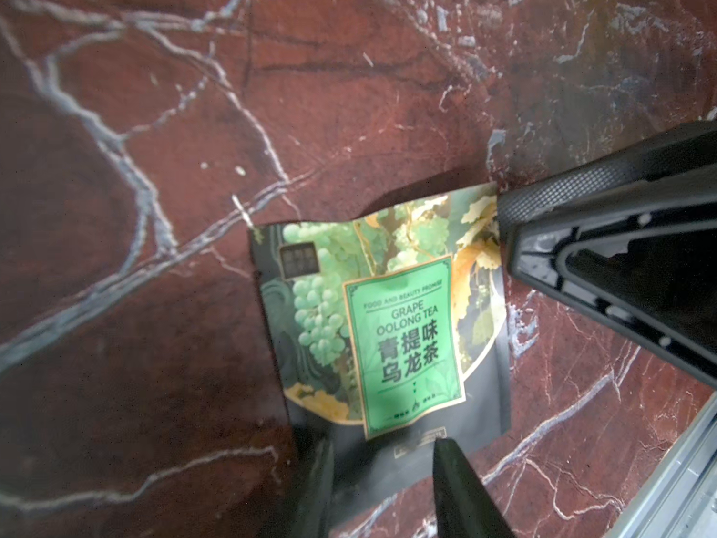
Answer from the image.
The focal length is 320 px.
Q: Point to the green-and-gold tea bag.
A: 385,323
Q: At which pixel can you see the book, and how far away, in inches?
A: not in the image
